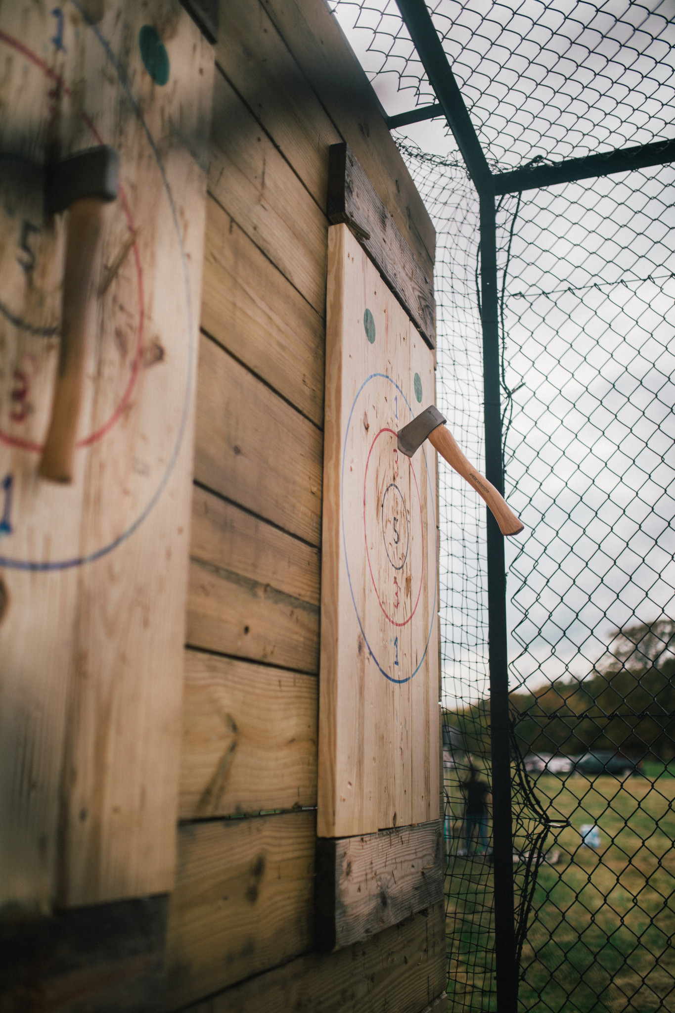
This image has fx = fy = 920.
Before I go further, how long is the wooden target board @ x=374, y=559?
[A] 1.18 m
[B] 0.55 m
[C] 1.74 m
[D] 0.80 m
-> [A]
How far apart, point to point, are the axe @ x=79, y=291 and the wooden target board @ x=374, y=559?
[A] 0.95 m
[B] 1.41 m
-> [A]
How much does the axe @ x=79, y=291 measure along its longest side?
[A] 0.35 m
[B] 0.73 m
-> [A]
